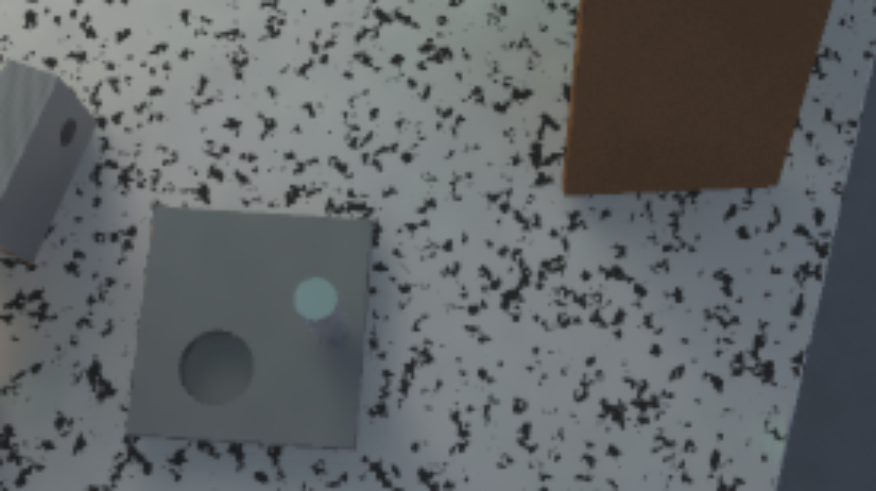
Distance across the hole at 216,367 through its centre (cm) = 3
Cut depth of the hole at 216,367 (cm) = 1
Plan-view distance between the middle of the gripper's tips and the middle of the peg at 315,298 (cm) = 10
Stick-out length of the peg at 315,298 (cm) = 6
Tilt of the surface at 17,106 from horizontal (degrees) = 0
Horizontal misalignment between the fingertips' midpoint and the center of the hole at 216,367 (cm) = 11
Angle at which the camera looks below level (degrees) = 75
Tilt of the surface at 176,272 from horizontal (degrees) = 0
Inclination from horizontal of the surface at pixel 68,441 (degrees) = 0
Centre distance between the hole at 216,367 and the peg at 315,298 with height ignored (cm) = 5
